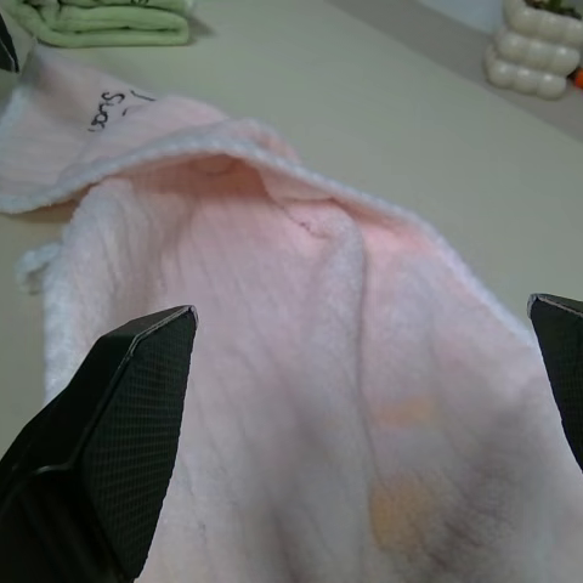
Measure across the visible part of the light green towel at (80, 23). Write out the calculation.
Real size ≈ 14.0 cm
Opposite edges: (21, 23), (188, 23)
Apparent size = 188 - 21 = 167 px
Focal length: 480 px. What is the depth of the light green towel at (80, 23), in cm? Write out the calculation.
Distance = focal length * real size / apparent size = 480 * 14.0 / 167 = 40.2 cm
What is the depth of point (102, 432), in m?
0.061
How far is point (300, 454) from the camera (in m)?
0.178
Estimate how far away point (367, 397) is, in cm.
20.1
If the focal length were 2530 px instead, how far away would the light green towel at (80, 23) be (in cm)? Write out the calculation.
Distance = focal length * real size / apparent size = 2530 * 14.0 / 167 = 212.1 cm
